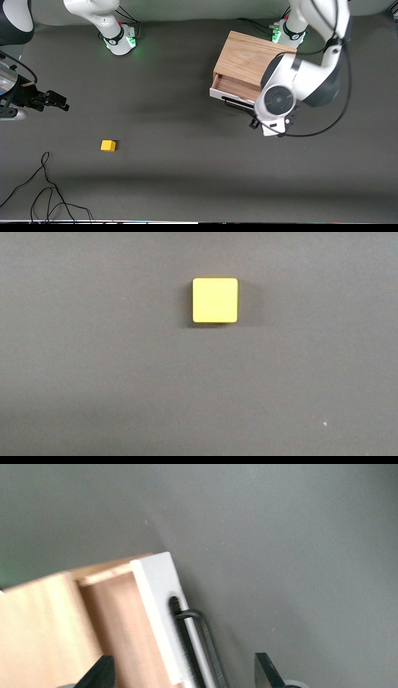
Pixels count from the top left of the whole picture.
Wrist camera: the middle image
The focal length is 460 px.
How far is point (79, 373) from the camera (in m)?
0.589
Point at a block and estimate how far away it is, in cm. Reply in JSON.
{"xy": [215, 300], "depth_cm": 52.0}
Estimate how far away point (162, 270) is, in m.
0.567
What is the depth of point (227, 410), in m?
0.584
